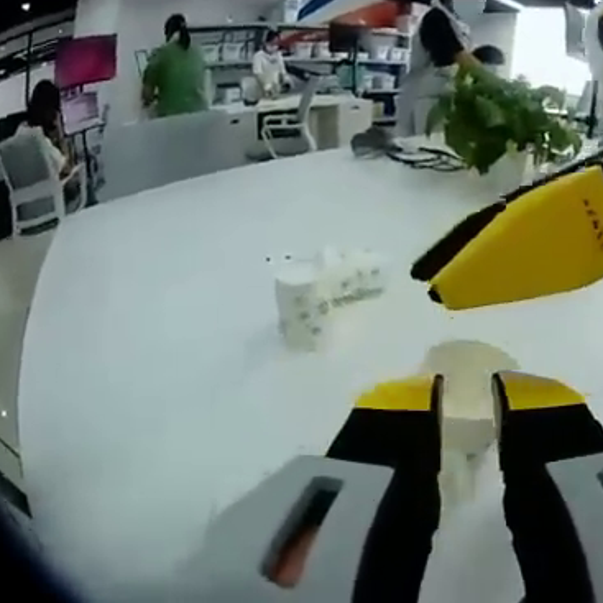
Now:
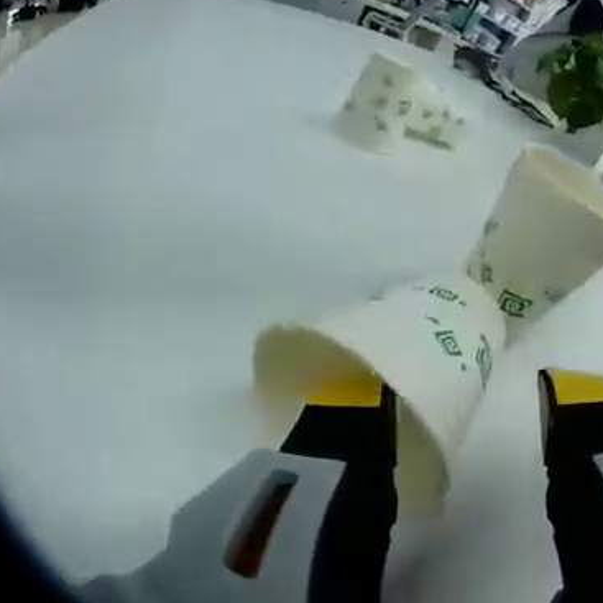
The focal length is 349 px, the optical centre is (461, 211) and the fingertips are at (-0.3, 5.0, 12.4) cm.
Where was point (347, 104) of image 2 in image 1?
[280, 322]
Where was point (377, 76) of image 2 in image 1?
[290, 300]
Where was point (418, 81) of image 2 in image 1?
[323, 278]
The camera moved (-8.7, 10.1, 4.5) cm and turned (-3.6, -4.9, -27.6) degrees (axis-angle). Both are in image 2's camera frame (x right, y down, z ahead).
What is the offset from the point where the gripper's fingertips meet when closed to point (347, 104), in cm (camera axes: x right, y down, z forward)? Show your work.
In image 1: (280, 322)
Lens distortion: too large to triangulate
Depth by eye ~ 30.3 cm
Right of the camera ~ -10.7 cm
Down from the camera ~ -10.0 cm
Offset = (right, down, depth) - fingertips = (-10.7, -10.0, 30.3) - (-0.3, 5.0, 12.4) = (-10.4, -15.0, 17.9) cm
Between the fingers? no
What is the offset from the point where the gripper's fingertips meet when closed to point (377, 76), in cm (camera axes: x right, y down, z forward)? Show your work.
In image 1: (290, 300)
Lens distortion: too large to triangulate
Depth by eye ~ 28.2 cm
Right of the camera ~ -7.4 cm
Down from the camera ~ -11.8 cm
Offset = (right, down, depth) - fingertips = (-7.4, -11.8, 28.2) - (-0.3, 5.0, 12.4) = (-7.1, -16.8, 15.8) cm
Between the fingers? no
